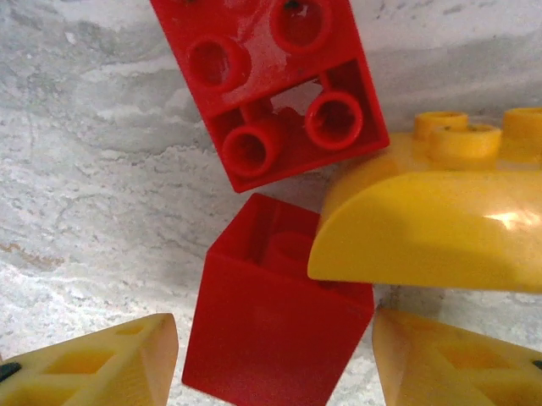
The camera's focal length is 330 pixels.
- red cube lego pixel: column 271, row 288
- pixel of the curved yellow lego: column 423, row 229
- flat red lego in view: Yes.
